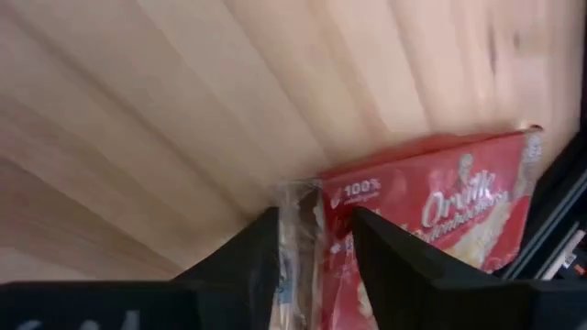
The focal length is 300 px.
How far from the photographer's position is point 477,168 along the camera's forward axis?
14.1cm

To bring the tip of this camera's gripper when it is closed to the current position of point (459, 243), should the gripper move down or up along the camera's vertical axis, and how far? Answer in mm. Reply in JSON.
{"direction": "down", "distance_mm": 21}

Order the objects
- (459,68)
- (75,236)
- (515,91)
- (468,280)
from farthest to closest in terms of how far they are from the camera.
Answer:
(515,91), (459,68), (75,236), (468,280)

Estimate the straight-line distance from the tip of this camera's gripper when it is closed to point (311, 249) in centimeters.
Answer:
1.3

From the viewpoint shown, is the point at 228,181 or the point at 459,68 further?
the point at 459,68

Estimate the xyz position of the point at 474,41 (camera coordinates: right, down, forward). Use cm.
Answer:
(8.7, -5.9, 14.0)

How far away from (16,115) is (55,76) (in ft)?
0.040

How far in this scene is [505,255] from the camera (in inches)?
7.20

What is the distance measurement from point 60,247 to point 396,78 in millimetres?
127

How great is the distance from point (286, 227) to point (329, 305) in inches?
1.42

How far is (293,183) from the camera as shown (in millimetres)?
110

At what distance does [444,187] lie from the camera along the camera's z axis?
0.430ft

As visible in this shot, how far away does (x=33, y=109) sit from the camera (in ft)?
0.224

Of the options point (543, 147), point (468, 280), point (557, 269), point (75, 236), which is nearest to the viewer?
point (468, 280)

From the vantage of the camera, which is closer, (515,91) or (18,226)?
(18,226)

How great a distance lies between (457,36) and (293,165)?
0.318 ft

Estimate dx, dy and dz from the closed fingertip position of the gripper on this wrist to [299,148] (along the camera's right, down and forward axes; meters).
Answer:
(-0.008, -0.025, -0.001)

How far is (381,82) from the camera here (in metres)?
0.118

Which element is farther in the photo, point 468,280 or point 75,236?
point 75,236

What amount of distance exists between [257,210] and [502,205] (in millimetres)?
141

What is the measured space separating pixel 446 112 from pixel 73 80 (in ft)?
0.484

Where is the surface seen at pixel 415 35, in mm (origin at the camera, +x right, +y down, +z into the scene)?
(51, -53, 120)

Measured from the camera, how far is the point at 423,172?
12.2 cm

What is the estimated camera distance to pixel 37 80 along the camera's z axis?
0.067 metres

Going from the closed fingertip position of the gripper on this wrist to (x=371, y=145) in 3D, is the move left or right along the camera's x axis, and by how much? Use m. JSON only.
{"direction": "right", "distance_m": 0.023}

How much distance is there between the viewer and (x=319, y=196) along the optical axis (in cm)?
10.3

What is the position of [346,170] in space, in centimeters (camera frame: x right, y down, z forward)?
(2.0, 0.2, 11.1)
